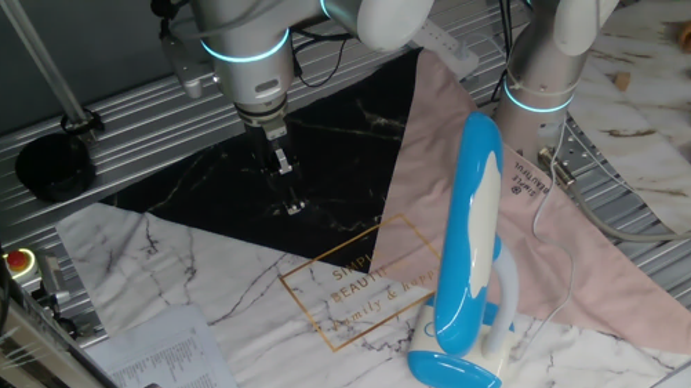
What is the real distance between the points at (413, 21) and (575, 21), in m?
0.362
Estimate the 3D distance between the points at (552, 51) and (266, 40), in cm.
49.6
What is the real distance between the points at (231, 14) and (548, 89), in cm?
59.3
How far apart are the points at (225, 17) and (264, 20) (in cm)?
4.1
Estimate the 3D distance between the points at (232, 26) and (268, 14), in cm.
4.0
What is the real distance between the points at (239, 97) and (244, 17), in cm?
12.1
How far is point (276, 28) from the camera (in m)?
0.697
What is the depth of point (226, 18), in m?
0.655
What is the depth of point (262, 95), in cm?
75.9
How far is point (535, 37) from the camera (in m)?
0.996
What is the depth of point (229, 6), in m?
0.641
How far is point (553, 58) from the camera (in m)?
1.003
